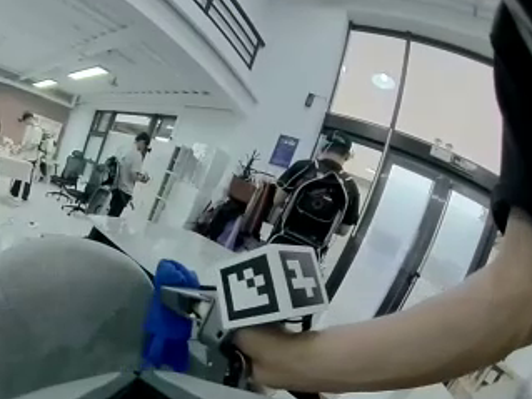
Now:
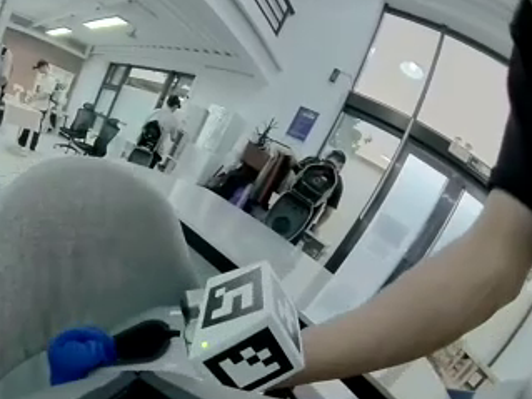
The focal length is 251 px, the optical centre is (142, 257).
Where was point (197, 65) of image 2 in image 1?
[178, 106]
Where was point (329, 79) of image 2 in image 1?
[305, 104]
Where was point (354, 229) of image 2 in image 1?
[349, 247]
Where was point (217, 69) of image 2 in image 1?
[197, 108]
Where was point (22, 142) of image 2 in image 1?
[14, 193]
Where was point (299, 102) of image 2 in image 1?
[278, 131]
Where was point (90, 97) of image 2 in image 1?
[79, 145]
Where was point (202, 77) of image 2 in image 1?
[184, 117]
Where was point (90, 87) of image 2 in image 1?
[78, 135]
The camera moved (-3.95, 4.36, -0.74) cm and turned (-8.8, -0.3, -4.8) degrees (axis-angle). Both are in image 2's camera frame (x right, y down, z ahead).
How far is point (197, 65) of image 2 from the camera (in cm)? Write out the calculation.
In image 1: (178, 106)
Lens distortion: too large to triangulate
Depth: about 377.4 cm
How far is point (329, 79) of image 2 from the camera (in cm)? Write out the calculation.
In image 1: (305, 104)
Lens distortion: too large to triangulate
Depth: about 244.7 cm
